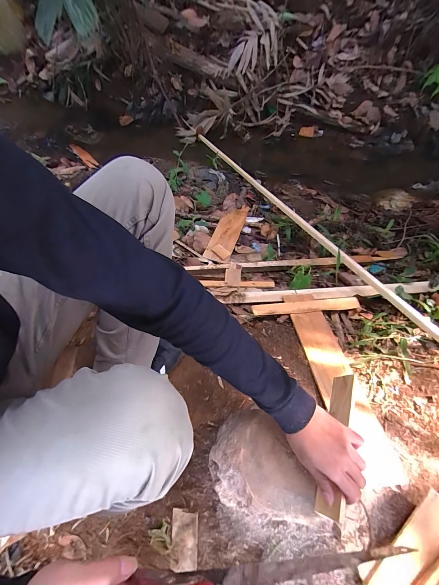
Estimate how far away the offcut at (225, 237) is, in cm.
113.5
